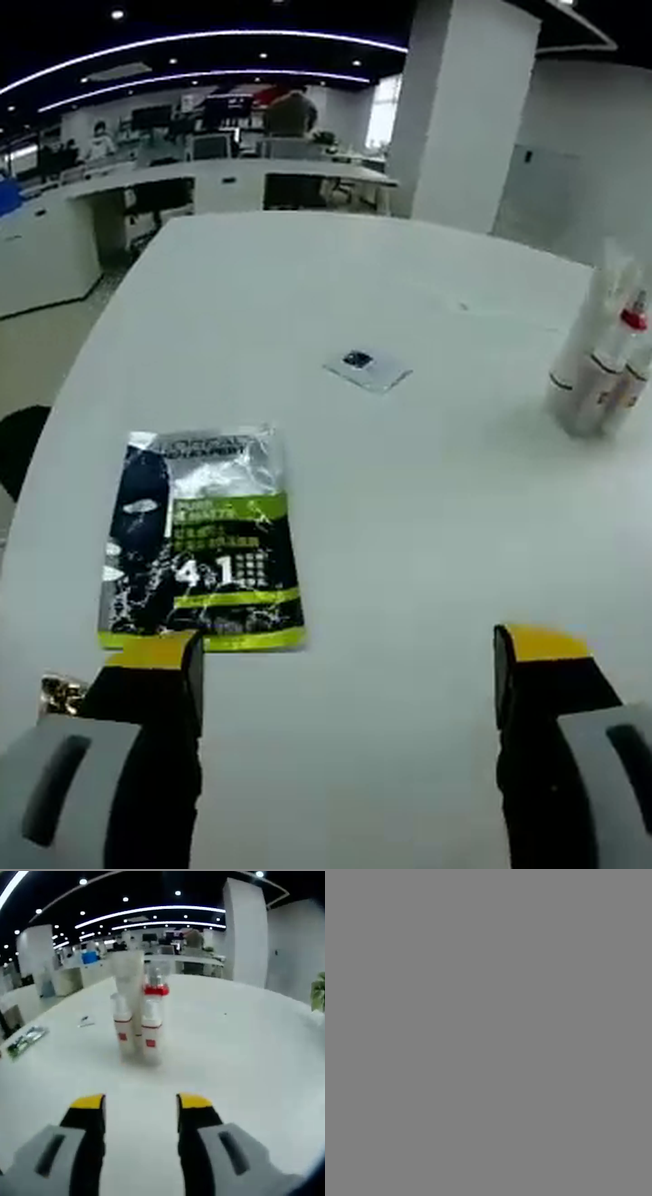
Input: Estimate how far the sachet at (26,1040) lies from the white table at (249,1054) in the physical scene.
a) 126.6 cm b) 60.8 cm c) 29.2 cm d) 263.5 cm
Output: b) 60.8 cm
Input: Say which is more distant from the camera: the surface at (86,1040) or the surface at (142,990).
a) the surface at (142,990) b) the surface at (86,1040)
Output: b) the surface at (86,1040)
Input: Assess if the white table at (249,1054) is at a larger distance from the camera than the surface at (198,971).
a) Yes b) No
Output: b) No
